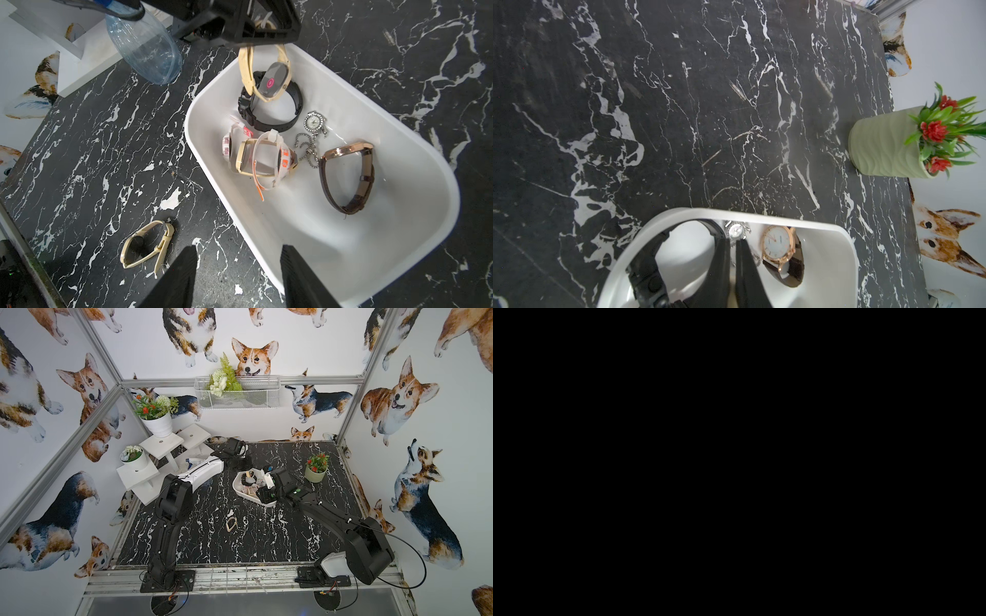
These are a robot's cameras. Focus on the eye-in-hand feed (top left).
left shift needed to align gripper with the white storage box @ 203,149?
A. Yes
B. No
A.
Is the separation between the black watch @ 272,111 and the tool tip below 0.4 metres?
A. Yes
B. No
A.
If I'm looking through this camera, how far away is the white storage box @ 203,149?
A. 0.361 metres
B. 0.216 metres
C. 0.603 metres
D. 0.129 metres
B.
